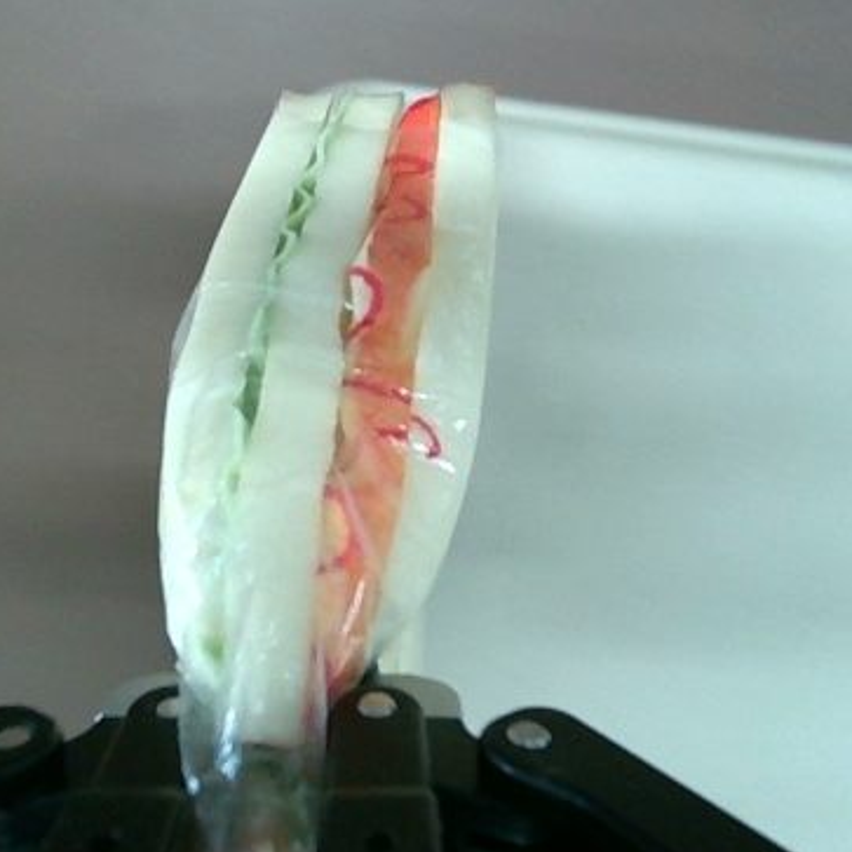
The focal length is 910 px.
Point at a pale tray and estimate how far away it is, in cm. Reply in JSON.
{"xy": [785, 472], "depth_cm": 27.6}
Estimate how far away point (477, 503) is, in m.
0.279
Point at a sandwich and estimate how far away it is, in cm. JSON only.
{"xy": [327, 449], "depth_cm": 12.2}
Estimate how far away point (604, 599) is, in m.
0.289
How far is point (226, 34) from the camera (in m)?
0.243
